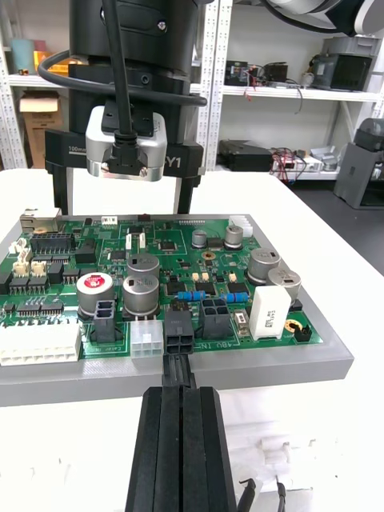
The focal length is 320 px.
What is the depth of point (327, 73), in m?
2.451
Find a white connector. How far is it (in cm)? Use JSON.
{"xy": [146, 346], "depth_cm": 13.6}
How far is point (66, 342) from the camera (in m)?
0.134
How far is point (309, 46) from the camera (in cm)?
257.8
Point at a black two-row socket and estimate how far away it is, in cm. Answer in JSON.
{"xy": [178, 330], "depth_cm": 13.7}
